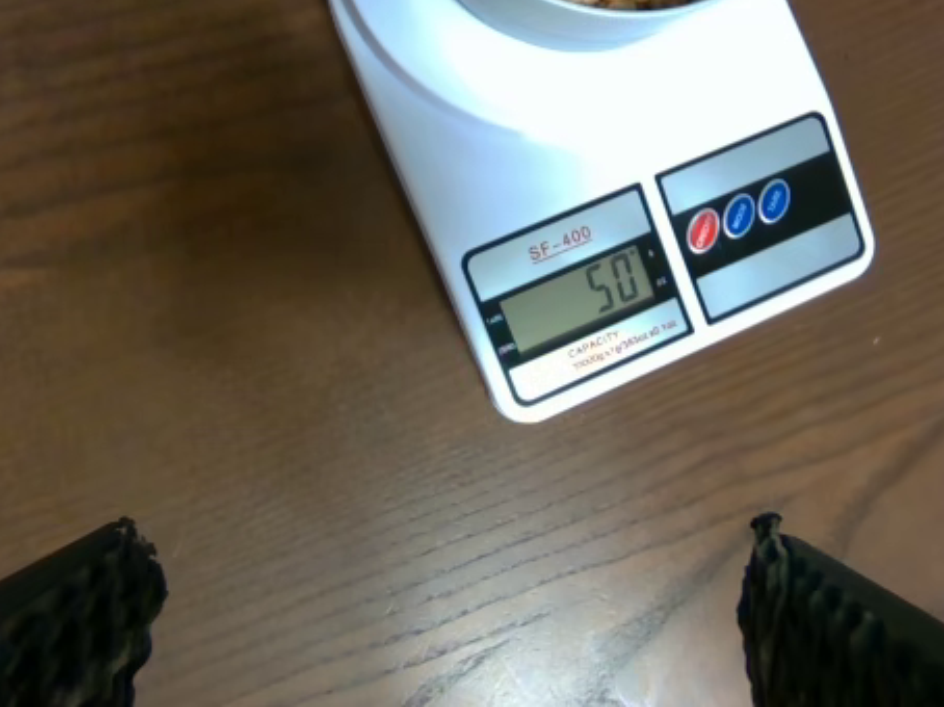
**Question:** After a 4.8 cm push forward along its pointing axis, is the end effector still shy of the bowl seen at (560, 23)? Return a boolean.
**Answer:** true

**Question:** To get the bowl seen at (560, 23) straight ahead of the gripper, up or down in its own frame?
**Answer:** up

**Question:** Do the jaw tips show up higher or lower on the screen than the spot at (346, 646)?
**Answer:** higher

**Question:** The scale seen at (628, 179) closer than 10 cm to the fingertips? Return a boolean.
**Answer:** false

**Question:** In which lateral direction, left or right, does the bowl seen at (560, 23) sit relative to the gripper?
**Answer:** right

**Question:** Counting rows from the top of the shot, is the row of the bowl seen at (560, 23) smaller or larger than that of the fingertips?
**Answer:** smaller

